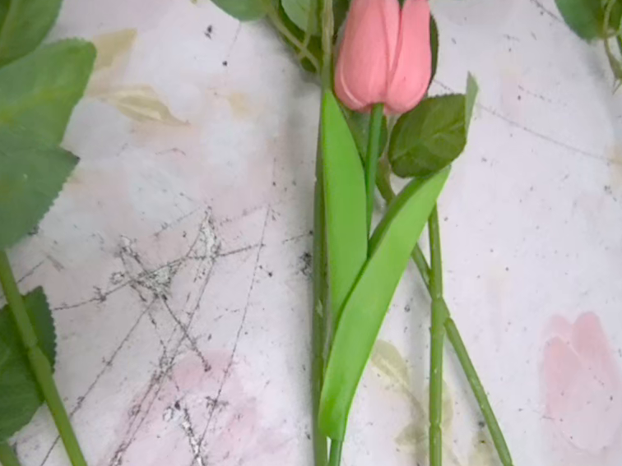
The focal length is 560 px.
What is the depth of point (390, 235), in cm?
21.5
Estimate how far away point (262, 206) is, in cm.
22.8
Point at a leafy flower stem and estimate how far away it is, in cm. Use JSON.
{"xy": [41, 370], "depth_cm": 18.6}
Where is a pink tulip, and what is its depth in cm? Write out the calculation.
Location: (387, 58)
Edges: (340, 50), (430, 54)
Span in pixels = √((430 - 340)² + (54 - 50)²) = 90 px
Physical span ≈ 3.5 cm
Depth = focal length × physical span / span in pixels = 560 × 3.5 / 90 = 21.8 cm
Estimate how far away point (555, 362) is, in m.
0.27
